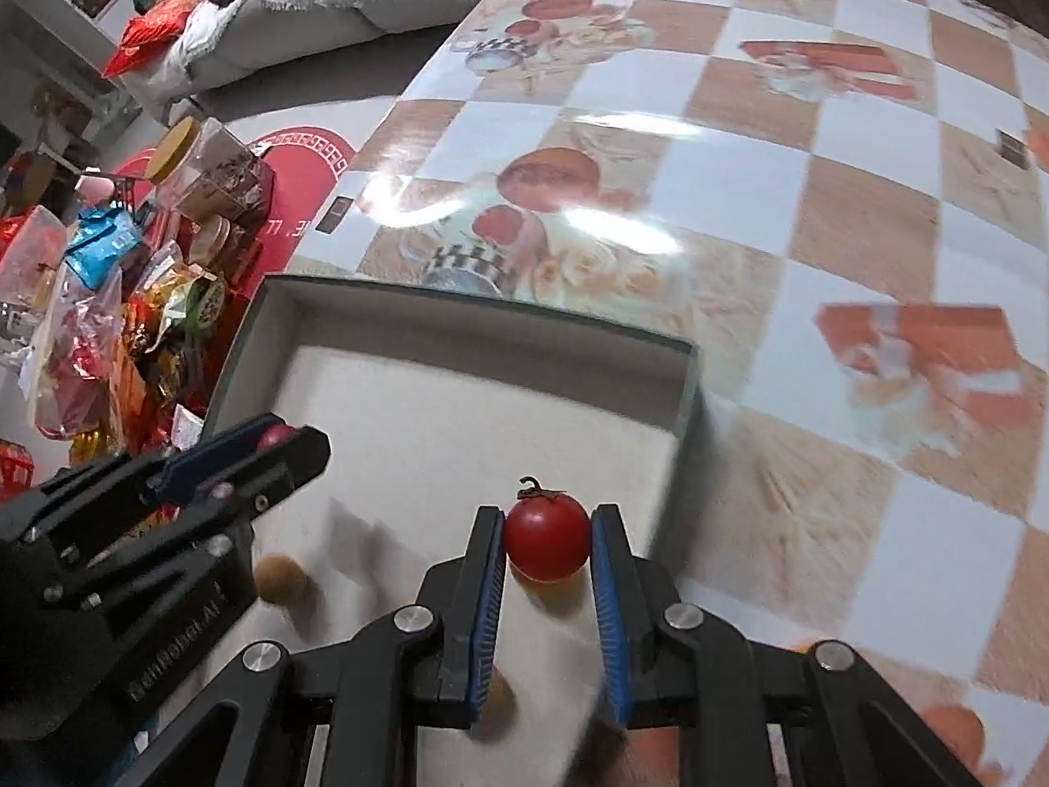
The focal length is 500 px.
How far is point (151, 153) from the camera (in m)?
0.782
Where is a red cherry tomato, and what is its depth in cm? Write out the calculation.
Pixel: (545, 530)
Edges: (528, 578), (566, 494)
Size in pixels = √((566 − 528)² + (578 − 494)²) = 92 px
Physical size ≈ 2.3 cm
Distance = focal length × physical size / size in pixels = 500 × 2.3 / 92 = 12.5 cm
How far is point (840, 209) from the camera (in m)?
0.176
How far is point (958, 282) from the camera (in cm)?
15.1
